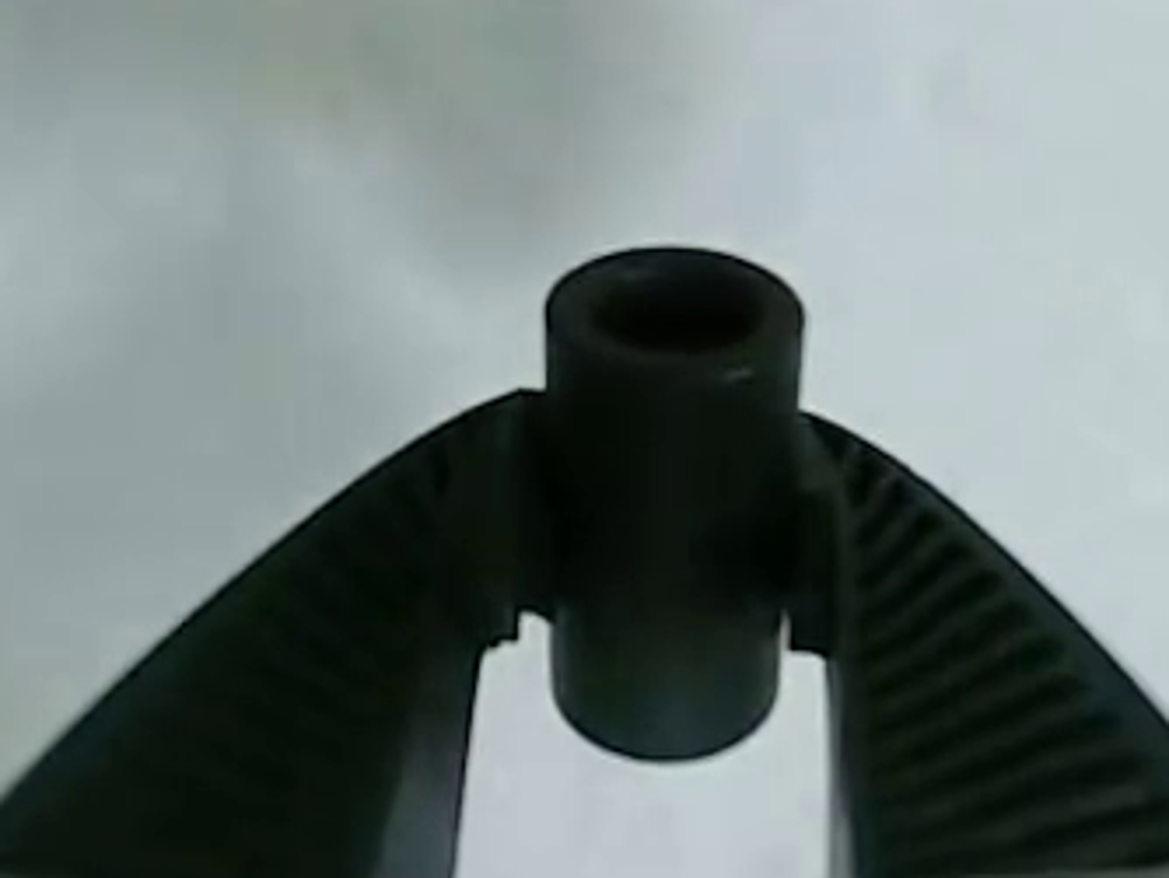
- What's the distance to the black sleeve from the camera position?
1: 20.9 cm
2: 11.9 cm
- 2
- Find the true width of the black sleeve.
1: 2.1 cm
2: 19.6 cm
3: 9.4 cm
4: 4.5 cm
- 1
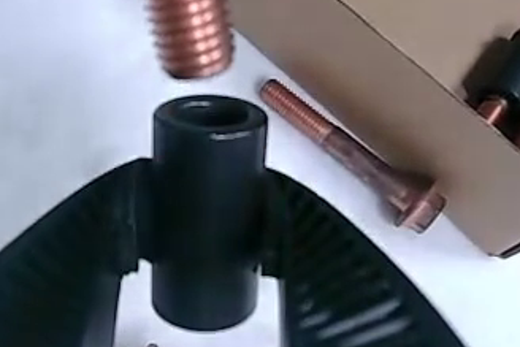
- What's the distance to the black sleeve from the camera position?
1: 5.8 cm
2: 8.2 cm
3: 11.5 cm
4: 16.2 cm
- 3
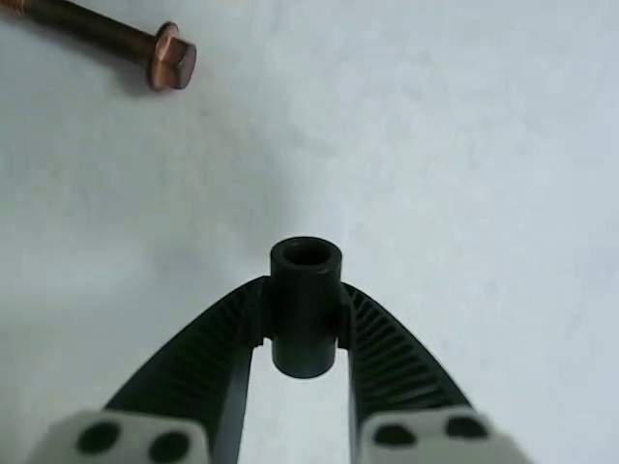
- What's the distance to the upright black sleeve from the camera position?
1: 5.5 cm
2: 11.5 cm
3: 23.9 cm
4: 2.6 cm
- 2
